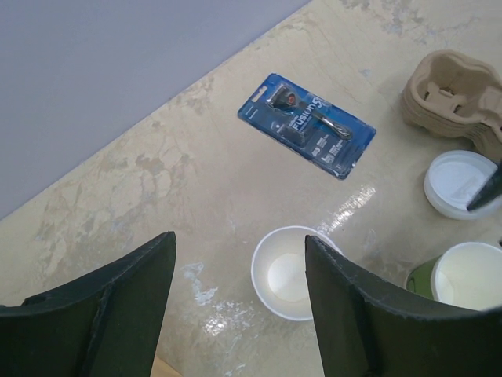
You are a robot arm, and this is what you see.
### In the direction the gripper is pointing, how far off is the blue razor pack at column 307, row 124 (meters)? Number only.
0.291

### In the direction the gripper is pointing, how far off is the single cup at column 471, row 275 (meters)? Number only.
0.079

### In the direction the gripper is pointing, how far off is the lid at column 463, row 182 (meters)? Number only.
0.198

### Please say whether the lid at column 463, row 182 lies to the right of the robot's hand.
Yes

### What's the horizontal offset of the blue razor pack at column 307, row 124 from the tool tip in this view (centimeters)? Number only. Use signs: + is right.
8.6

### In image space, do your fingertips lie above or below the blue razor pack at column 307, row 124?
Below

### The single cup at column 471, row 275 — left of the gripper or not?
No

